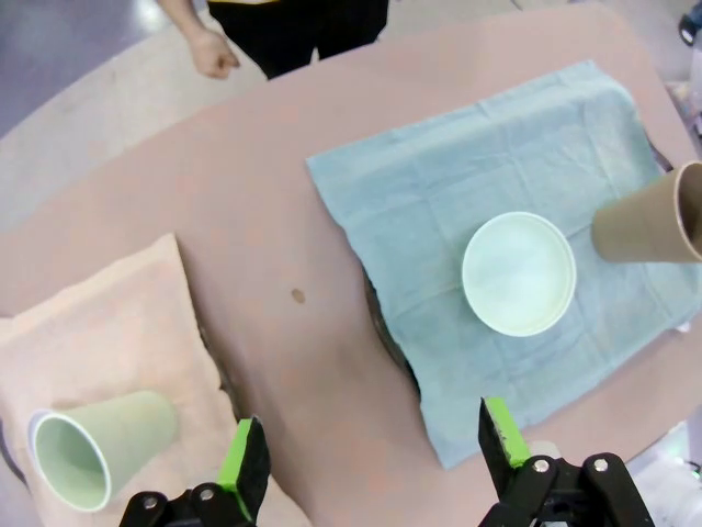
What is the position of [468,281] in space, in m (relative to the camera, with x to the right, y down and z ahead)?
(0.118, 0.009, 0.368)

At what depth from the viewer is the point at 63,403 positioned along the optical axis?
1.148 ft

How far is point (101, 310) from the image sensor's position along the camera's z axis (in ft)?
1.174

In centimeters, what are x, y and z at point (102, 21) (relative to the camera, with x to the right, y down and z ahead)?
(-99.4, -102.5, 118.2)

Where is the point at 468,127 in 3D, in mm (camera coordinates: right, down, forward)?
(136, -158, 404)

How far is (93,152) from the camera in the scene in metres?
1.179

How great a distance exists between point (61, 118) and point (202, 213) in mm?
1317

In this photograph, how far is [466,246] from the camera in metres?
0.390

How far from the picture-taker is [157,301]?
0.378m

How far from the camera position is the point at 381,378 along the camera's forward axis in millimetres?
404

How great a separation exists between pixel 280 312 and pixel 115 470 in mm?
219

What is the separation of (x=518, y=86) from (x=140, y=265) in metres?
0.478

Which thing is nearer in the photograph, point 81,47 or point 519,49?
point 519,49

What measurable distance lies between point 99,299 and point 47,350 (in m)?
0.098

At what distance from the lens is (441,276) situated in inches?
15.34

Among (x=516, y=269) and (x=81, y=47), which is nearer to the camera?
(x=516, y=269)

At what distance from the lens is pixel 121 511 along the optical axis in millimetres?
357

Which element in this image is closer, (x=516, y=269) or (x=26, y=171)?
(x=516, y=269)

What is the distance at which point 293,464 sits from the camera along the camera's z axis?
394mm

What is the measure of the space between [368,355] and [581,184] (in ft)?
1.004

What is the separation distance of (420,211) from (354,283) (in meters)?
0.101
